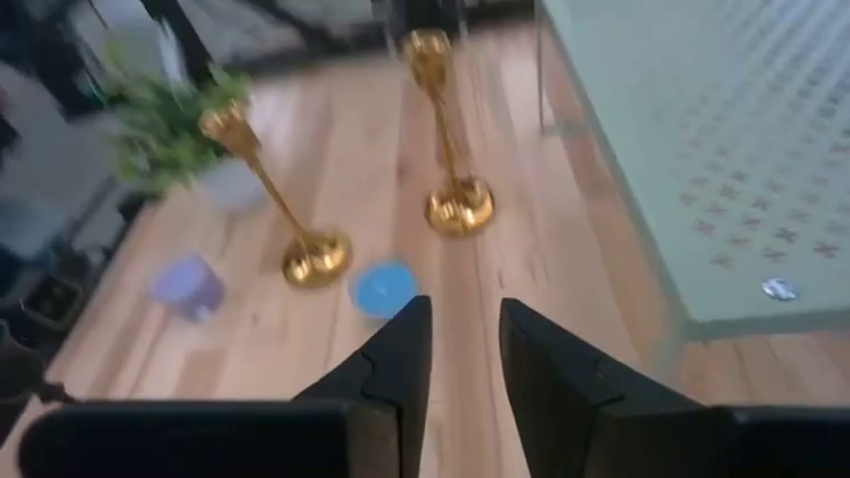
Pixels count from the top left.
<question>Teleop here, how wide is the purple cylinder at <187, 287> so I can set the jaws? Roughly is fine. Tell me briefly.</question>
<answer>Just about 6 cm.</answer>
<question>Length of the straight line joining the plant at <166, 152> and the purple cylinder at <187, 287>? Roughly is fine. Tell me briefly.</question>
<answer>Somewhere around 12 cm.</answer>
